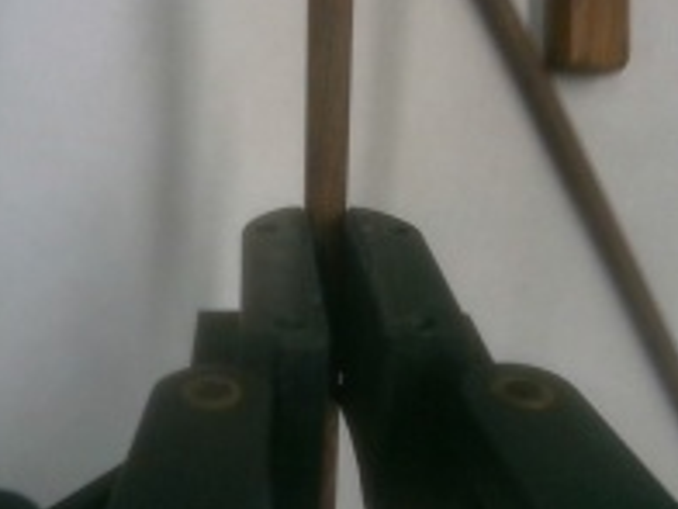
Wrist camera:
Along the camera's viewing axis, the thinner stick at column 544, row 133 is 16.6 cm out.
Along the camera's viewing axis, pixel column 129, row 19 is 13.8 cm out.
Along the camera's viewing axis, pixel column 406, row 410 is 7.3 cm out.
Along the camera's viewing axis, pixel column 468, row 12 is 15.8 cm out.
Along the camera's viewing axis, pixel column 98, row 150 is 13.8 cm out.
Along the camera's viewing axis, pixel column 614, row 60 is 15.8 cm out.
